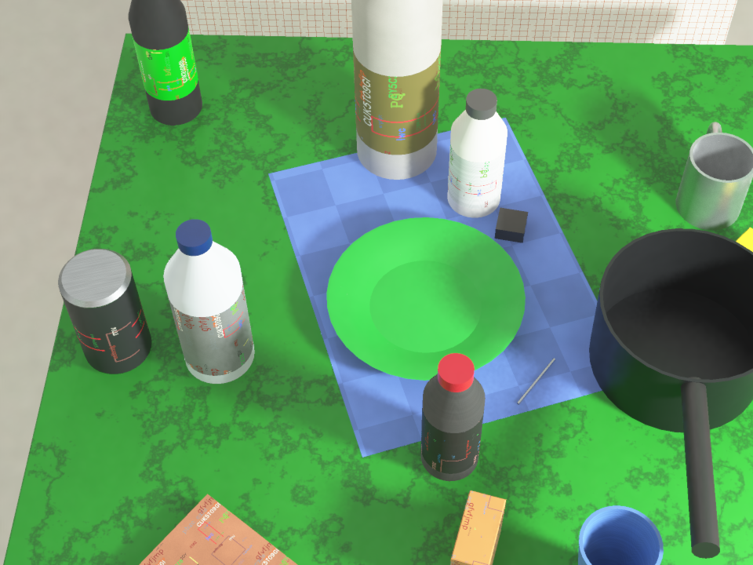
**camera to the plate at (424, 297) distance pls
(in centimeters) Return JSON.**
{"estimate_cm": 123.1}

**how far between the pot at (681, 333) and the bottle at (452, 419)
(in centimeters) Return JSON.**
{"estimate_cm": 30.0}

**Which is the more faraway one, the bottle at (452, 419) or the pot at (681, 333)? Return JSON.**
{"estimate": "pot"}

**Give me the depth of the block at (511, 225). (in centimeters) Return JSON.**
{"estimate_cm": 126.7}

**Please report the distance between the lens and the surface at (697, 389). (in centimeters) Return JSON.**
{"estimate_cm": 105.9}

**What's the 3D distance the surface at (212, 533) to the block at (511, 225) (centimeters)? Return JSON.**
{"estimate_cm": 44.1}

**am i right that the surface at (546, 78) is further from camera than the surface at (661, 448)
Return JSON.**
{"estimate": true}

